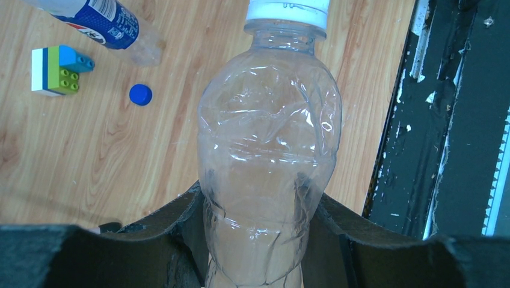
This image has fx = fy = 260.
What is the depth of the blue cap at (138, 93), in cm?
37.8
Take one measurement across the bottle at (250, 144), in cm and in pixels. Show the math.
Actual size ~ 5.2 cm
Opposite edges: (197, 144), (338, 144)
Apparent size = 338 - 197 = 141 px
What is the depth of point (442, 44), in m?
0.310
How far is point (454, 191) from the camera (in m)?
0.293
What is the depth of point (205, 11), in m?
0.372
